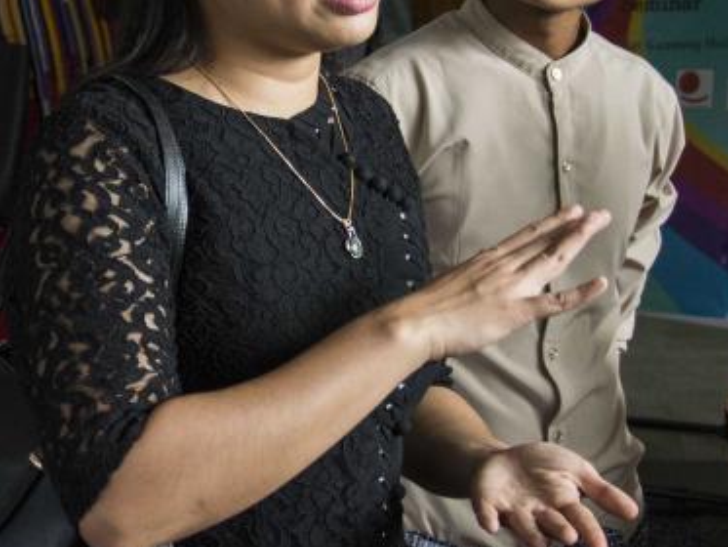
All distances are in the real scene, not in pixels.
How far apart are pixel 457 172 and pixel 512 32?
0.22m

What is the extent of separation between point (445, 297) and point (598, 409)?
0.77 meters

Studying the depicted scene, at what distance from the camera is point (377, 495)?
150cm

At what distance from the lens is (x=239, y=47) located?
4.98 feet

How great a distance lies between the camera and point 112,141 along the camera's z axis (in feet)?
4.46

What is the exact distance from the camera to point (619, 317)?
6.89ft

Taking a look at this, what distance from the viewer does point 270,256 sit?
1.43m

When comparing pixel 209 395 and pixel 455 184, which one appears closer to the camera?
pixel 209 395

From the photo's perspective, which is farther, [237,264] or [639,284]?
[639,284]

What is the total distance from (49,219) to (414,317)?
0.30m

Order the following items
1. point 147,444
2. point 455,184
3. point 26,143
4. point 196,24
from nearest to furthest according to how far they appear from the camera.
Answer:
point 147,444 → point 196,24 → point 455,184 → point 26,143

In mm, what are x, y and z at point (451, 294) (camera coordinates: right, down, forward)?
(69, 16, 1352)

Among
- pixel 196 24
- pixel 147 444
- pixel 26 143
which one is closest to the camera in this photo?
pixel 147 444

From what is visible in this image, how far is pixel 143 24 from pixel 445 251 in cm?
65

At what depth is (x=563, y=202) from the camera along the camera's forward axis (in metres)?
2.08

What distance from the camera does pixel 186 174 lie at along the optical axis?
1.40 m

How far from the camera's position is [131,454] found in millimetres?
1262

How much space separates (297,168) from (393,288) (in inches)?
5.9

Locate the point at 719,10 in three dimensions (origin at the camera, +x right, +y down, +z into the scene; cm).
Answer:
(87, -65, 418)

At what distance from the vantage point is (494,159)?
2.07m

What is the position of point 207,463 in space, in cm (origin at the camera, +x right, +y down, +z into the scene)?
(-12, 15, 128)

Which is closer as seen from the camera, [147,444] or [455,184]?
[147,444]

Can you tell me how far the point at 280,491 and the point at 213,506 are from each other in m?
0.15
